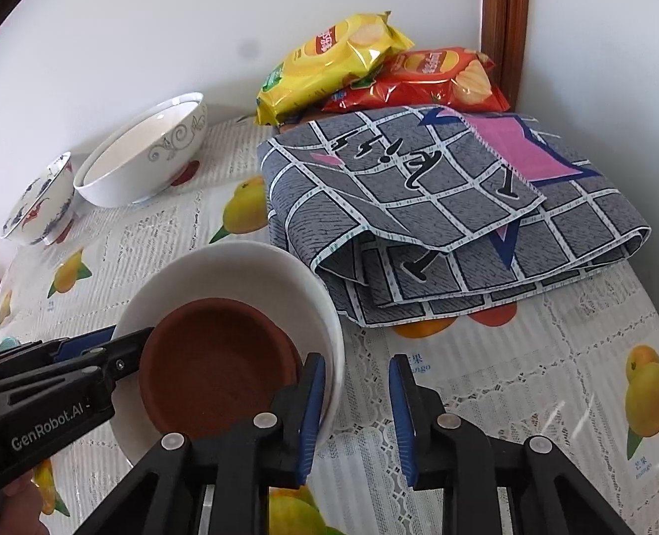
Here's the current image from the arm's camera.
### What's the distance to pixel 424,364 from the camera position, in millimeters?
The camera is 156 millimeters from pixel 424,364.

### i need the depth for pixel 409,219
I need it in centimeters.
Estimated at 17.2 centimeters.

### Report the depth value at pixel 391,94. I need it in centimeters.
Depth: 28.3 centimeters.

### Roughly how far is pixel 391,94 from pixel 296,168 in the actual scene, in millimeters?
About 183 millimeters.

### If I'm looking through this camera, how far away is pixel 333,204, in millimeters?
I'd say 140 millimeters.

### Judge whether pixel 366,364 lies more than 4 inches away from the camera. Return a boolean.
True

